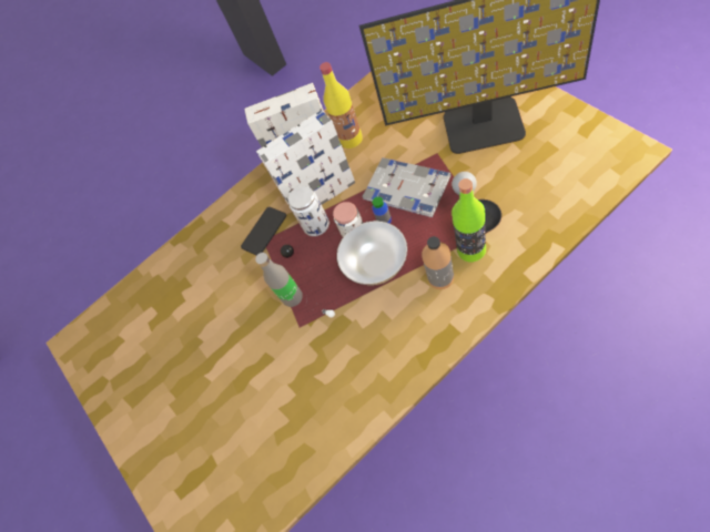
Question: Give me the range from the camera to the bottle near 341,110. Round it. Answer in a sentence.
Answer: The bottle near 341,110 appears at a camera distance of 1.6 metres.

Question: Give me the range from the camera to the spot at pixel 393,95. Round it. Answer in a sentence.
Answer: The spot at pixel 393,95 appears at a camera distance of 1.5 metres.

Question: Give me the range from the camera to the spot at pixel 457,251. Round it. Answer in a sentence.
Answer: The spot at pixel 457,251 appears at a camera distance of 1.5 metres.

